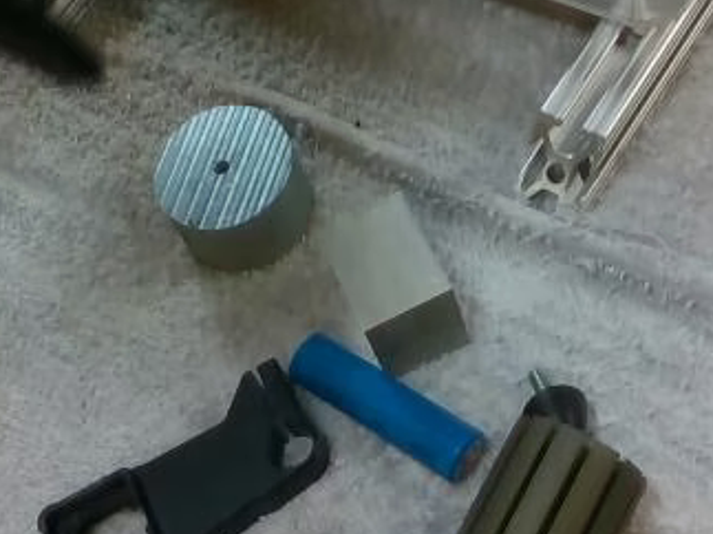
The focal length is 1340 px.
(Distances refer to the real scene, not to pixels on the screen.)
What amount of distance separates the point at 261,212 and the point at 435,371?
0.252 feet

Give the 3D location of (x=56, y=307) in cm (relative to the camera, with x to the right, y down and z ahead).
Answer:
(-10.7, 1.5, 47.3)

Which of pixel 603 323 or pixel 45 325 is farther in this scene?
pixel 45 325

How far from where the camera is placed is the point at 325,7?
508mm

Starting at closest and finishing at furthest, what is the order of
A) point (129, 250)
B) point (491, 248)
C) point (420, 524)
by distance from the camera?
point (420, 524) < point (491, 248) < point (129, 250)

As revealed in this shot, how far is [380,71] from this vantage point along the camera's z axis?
488mm

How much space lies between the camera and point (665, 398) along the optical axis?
40.8 cm

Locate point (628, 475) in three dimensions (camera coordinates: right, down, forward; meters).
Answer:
(0.074, 0.057, 0.372)

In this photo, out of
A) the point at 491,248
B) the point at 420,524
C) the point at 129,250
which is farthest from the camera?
the point at 129,250

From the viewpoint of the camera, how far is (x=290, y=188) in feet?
1.46

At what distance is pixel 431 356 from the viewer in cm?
42.9

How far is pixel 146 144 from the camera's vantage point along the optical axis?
0.50 m

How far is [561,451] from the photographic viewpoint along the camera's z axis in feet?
1.22

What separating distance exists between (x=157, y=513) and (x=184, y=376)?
0.05 meters

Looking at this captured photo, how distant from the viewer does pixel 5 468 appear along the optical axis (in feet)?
1.47

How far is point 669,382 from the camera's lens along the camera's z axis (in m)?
0.41

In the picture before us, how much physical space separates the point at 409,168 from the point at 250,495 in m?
0.13

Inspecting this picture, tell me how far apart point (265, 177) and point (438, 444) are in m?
0.11

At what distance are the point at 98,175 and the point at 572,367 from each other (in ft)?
0.63

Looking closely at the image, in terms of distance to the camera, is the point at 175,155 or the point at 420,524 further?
the point at 175,155

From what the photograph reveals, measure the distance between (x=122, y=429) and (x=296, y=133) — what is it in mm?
122

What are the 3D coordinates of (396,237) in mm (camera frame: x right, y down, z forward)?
(12, -9, 411)

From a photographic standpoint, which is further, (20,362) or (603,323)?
(20,362)
